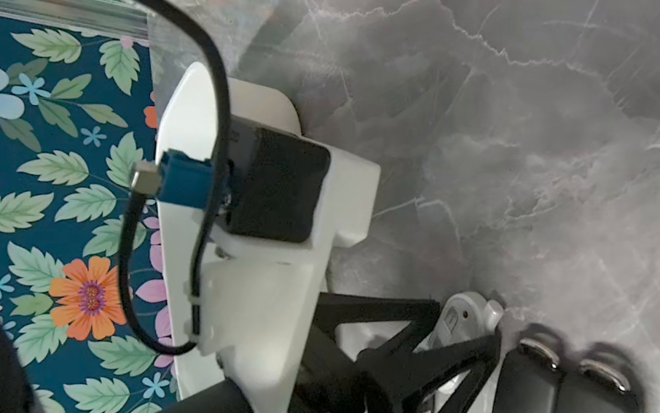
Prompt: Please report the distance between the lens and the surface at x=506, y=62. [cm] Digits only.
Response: 21.7

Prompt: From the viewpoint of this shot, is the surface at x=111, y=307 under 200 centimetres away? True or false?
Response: True

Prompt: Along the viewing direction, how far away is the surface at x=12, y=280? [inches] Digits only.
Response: 29.1

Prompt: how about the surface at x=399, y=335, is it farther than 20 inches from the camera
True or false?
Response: False

